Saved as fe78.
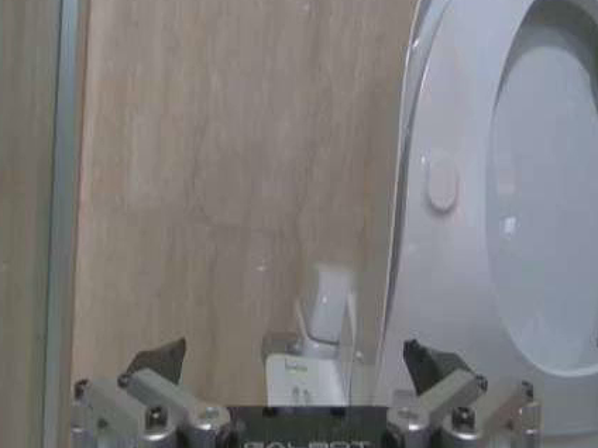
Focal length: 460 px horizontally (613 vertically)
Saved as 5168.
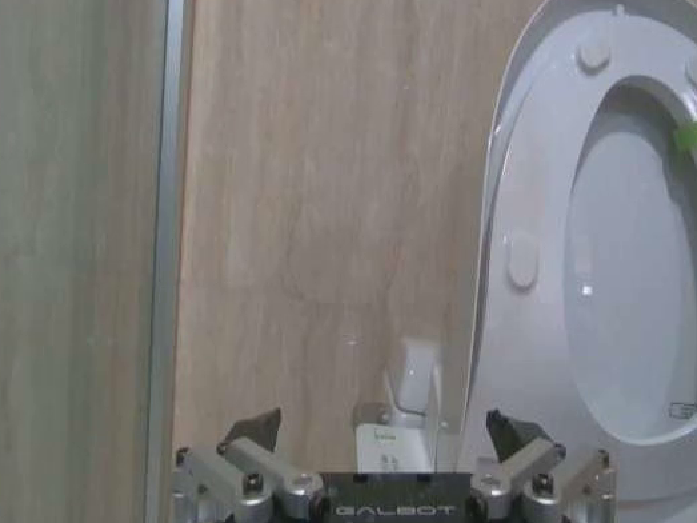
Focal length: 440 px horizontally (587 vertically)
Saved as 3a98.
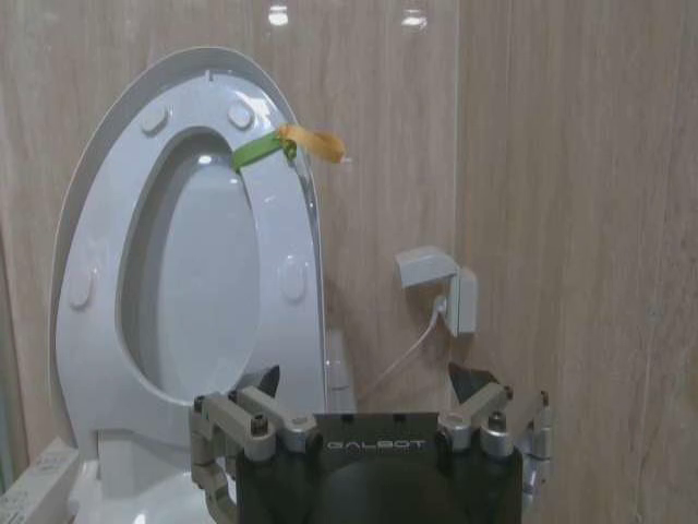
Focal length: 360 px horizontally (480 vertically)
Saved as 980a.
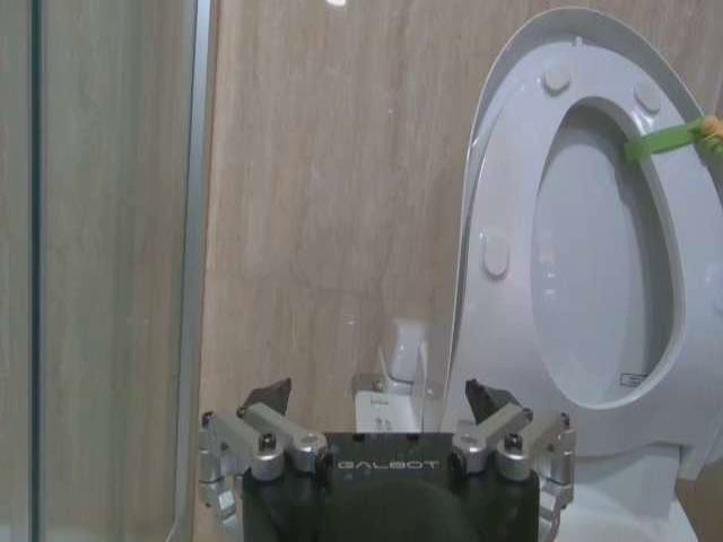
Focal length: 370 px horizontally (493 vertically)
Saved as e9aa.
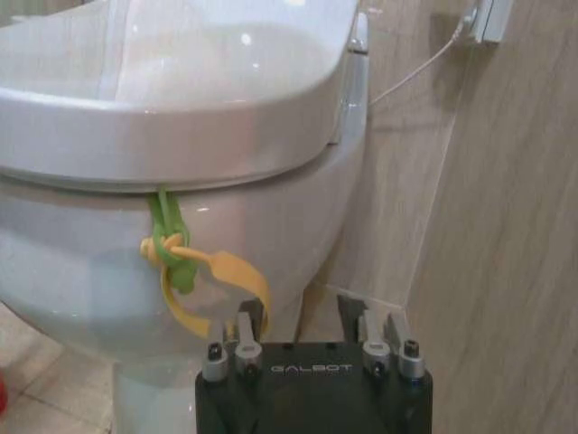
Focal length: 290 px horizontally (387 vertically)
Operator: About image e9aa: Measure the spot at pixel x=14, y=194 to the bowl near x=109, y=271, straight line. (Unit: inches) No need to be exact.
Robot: Close to 3 inches.
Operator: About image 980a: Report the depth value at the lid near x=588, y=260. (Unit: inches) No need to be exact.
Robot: That's 20 inches.
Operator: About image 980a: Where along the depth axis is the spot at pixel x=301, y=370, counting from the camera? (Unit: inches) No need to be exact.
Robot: Roughly 30 inches from the viewpoint.
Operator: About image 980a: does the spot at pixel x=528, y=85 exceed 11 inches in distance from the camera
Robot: Yes.
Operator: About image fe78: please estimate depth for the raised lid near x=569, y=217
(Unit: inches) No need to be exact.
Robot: 21 inches, roughly.
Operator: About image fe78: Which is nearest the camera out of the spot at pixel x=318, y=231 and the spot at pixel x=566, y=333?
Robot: The spot at pixel x=566, y=333.
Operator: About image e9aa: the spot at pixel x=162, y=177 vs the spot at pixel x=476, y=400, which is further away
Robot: That would be the spot at pixel x=476, y=400.
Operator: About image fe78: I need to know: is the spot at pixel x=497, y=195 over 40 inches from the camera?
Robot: No.
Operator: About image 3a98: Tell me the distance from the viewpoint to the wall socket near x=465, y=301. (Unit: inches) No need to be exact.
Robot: The camera is 29 inches from the wall socket near x=465, y=301.
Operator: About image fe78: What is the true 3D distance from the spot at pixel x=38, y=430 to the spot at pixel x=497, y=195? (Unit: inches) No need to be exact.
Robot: Looks like 27 inches.
